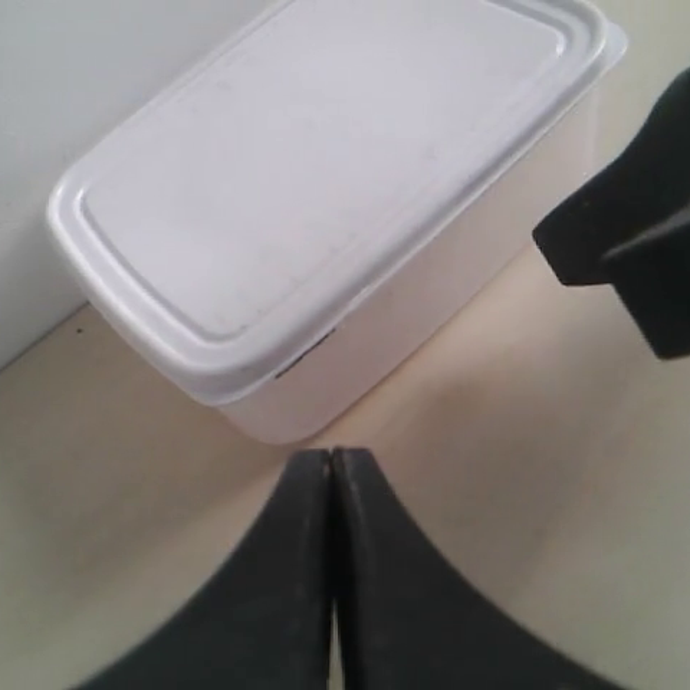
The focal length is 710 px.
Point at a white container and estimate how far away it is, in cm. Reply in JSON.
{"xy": [276, 230], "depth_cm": 21.8}
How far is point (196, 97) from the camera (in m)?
0.266
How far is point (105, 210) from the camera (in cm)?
24.4
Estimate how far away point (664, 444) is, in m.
0.214
